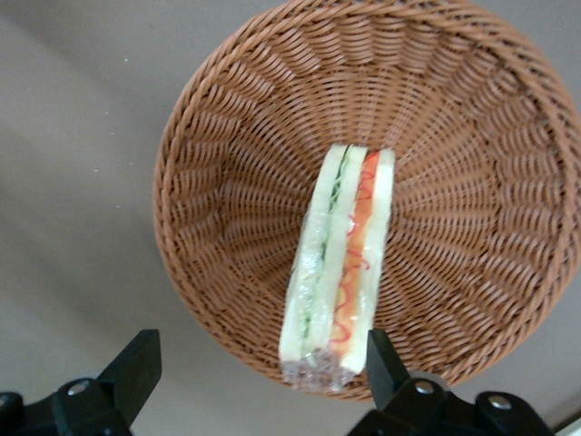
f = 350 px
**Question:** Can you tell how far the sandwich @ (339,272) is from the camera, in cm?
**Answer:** Somewhere near 21.0 cm.

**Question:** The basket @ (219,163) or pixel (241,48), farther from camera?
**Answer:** The farther one is the basket @ (219,163).

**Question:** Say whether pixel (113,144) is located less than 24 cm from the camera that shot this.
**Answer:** no

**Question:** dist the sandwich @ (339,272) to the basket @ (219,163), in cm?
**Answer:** approx 13.9 cm

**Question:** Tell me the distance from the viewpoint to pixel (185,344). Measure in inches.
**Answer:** Roughly 14.0 in.

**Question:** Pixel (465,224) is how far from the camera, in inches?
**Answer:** Roughly 10.8 in.

